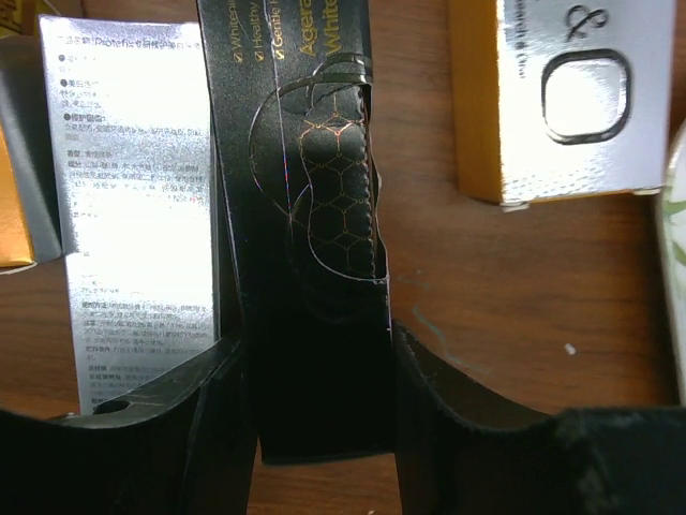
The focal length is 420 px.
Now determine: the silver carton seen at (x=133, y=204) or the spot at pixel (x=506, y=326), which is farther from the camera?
the spot at pixel (x=506, y=326)
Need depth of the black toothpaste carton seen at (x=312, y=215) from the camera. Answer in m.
around 0.109 metres
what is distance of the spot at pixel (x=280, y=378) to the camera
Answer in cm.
around 11.6 centimetres
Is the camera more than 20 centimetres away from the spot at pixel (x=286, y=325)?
no
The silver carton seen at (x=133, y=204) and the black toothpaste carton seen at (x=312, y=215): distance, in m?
around 0.047 metres
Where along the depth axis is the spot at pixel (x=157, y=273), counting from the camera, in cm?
around 11.2 centimetres
